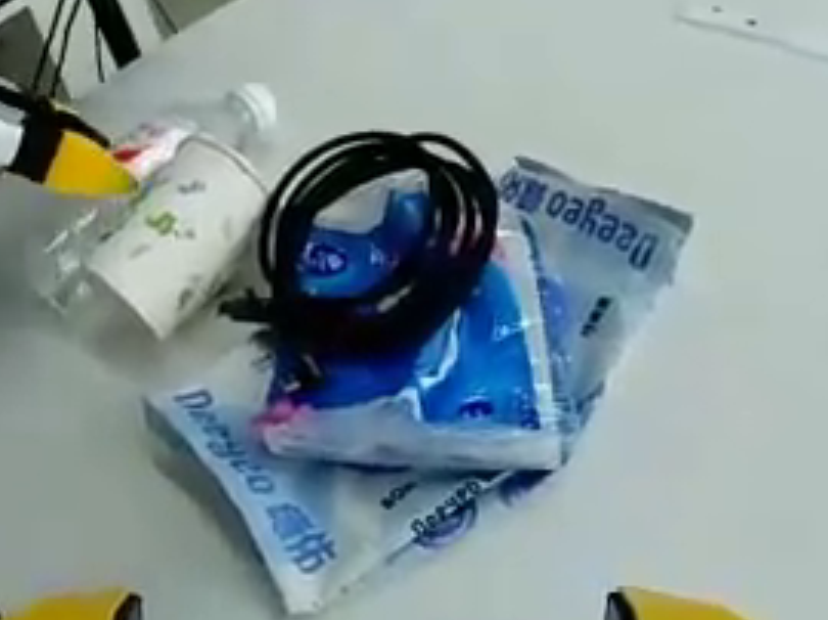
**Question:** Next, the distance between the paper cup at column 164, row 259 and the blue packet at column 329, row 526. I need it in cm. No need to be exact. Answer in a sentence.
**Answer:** The direct distance between the paper cup at column 164, row 259 and the blue packet at column 329, row 526 works out to 13 cm.

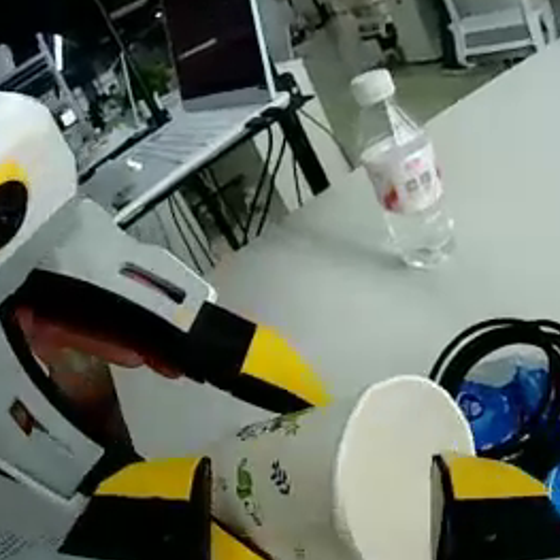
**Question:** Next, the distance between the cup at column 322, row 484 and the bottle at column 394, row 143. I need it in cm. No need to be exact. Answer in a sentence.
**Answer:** The direct distance between the cup at column 322, row 484 and the bottle at column 394, row 143 works out to 28 cm.

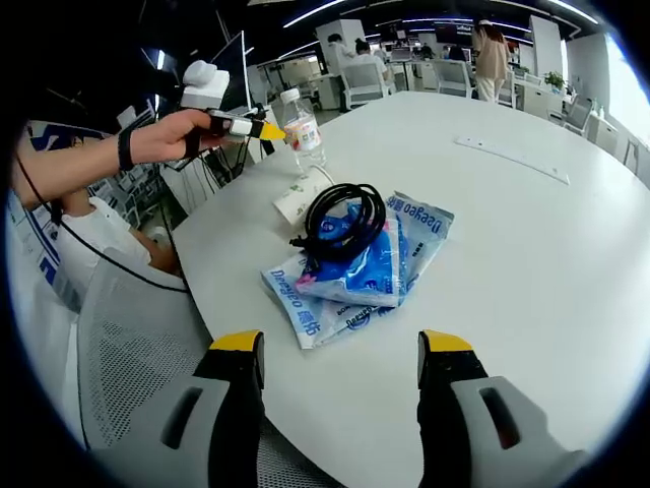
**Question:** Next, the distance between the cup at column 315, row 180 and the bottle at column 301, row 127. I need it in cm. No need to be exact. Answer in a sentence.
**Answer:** The direct distance between the cup at column 315, row 180 and the bottle at column 301, row 127 works out to 13 cm.

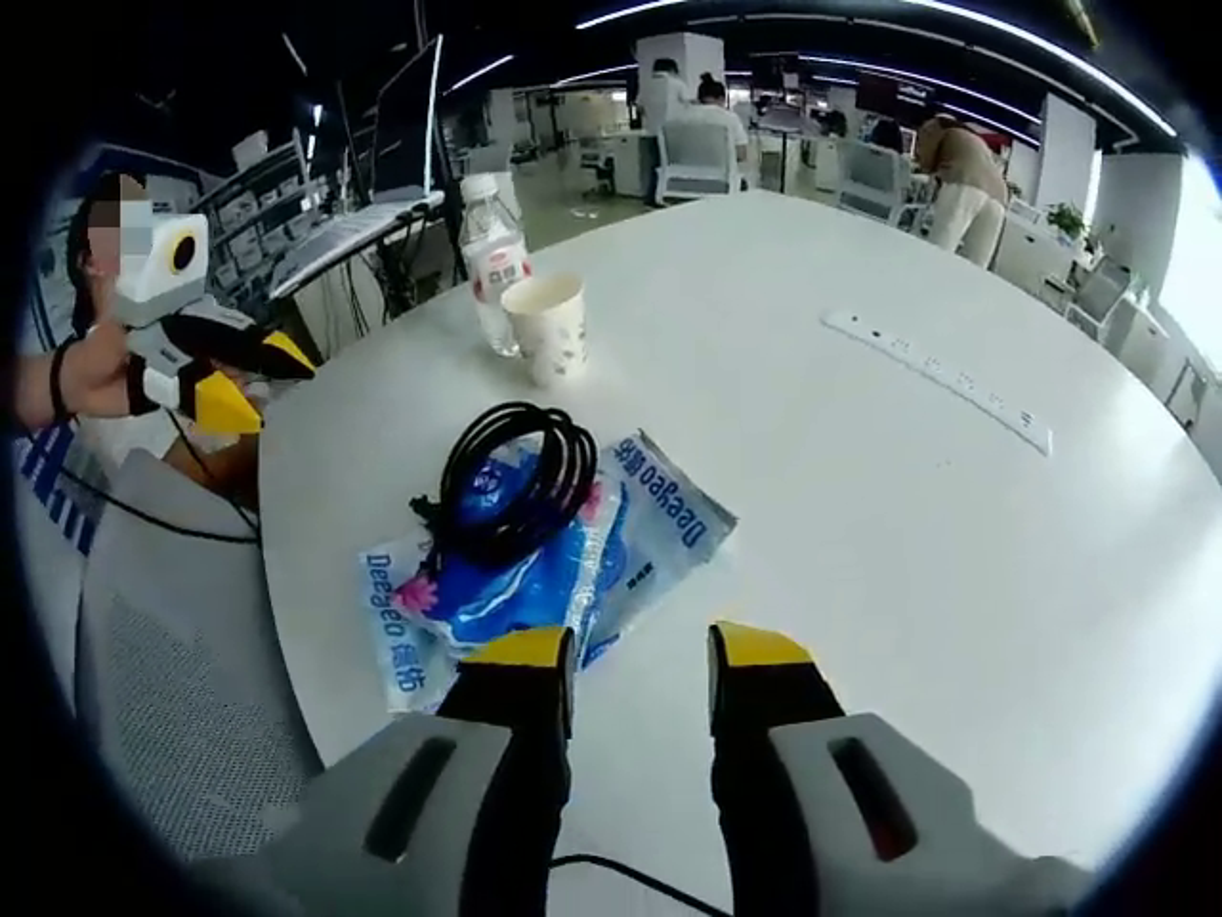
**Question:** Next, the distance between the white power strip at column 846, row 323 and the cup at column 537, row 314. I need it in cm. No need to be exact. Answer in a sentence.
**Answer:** The direct distance between the white power strip at column 846, row 323 and the cup at column 537, row 314 works out to 32 cm.

